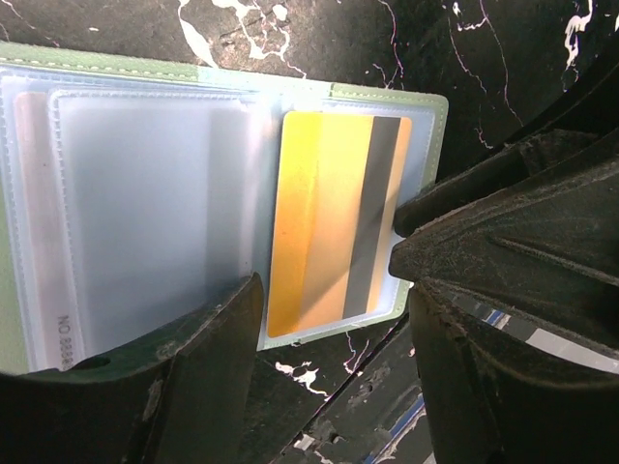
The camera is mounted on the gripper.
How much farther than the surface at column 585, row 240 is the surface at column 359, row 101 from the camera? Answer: 2.8 cm
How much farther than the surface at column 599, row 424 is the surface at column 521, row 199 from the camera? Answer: 7.3 cm
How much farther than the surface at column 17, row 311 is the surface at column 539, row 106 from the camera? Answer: 7.6 cm
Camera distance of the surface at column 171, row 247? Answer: 13.4 cm
